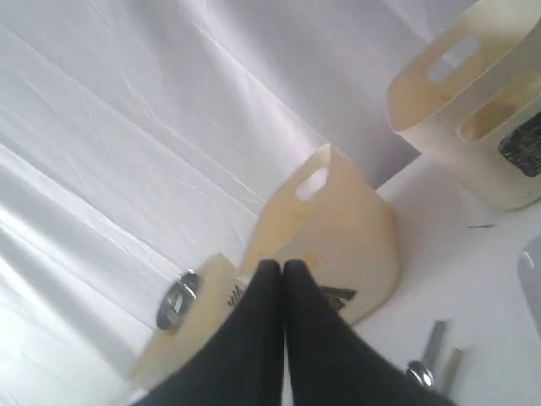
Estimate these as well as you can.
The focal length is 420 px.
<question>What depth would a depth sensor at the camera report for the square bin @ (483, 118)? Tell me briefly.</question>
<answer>I'd estimate 37.5 centimetres.</answer>
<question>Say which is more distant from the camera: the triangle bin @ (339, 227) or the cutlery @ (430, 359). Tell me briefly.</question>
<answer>I think the triangle bin.</answer>
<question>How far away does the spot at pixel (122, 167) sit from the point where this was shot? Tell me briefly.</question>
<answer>Roughly 86.8 centimetres.</answer>
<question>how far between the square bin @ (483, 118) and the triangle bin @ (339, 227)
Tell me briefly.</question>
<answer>Best guess: 21.0 centimetres.</answer>
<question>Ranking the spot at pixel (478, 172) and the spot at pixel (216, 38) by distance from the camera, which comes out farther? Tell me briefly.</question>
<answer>It would be the spot at pixel (216, 38).</answer>
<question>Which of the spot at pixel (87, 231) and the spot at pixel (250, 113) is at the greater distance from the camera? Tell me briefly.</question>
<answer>Farther: the spot at pixel (87, 231)</answer>
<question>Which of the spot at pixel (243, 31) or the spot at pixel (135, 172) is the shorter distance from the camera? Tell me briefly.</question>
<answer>Should be the spot at pixel (243, 31).</answer>
